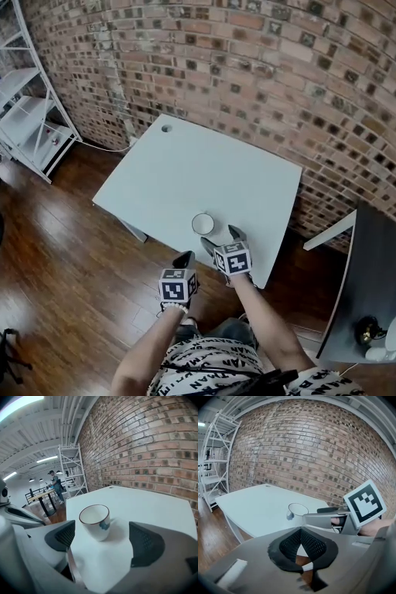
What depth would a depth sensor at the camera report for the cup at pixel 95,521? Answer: Roughly 181 mm from the viewpoint.
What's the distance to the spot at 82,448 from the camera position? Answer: Looks like 1318 mm.
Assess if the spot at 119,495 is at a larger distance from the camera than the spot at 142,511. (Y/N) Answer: Y
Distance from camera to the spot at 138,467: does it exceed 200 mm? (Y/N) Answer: Y
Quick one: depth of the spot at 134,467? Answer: Close to 444 mm.
